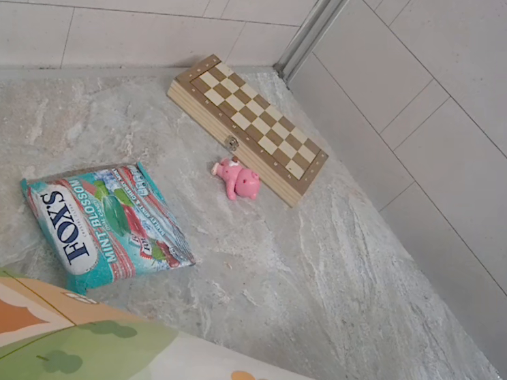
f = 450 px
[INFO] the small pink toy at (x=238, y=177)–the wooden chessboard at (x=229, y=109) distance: 115 millimeters.
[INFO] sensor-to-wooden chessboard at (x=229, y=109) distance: 676 millimeters.
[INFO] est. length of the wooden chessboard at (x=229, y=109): 242 millimeters.
